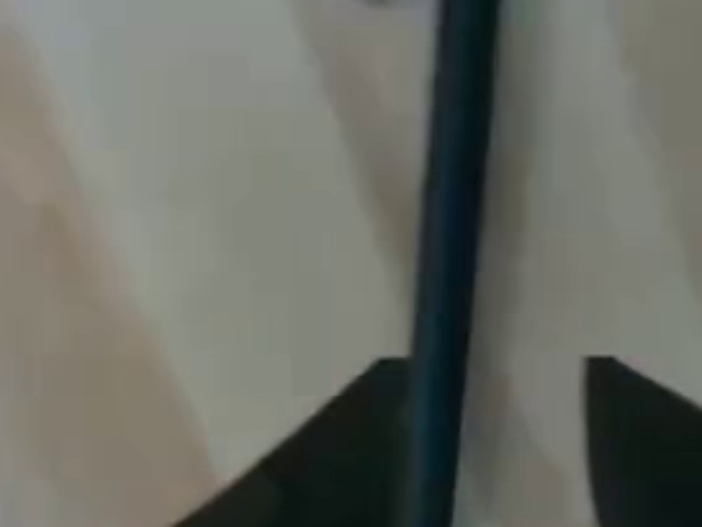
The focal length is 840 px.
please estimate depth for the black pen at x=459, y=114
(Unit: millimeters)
130 mm.

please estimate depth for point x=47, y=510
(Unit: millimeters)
173 mm.

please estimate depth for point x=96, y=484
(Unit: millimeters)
170 mm.

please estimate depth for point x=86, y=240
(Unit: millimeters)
153 mm.

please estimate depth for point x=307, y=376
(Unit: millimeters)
155 mm.

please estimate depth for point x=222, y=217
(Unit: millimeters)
148 mm.

